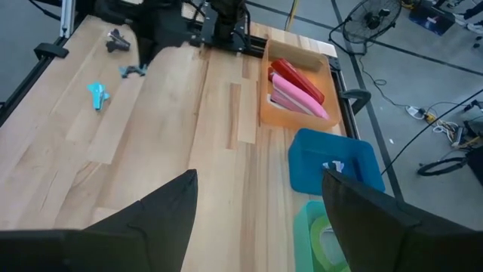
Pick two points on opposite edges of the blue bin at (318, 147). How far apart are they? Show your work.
True span ~ 19.6 cm
Edges: (288, 163), (375, 158)
Span in pixels = sqrt((375 - 288)**2 + (163 - 158)**2) = 87 px
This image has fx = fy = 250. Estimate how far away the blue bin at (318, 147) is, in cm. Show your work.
Distance from the camera = focal length * true span / span in pixels = 250 * 19.6 / 87 = 56.3 cm
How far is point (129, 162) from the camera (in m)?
0.455
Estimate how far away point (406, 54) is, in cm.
296.7
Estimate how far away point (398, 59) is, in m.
2.827
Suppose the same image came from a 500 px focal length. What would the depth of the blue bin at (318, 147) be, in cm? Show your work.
Distance from the camera = focal length * true span / span in pixels = 500 * 19.6 / 87 = 112.6 cm
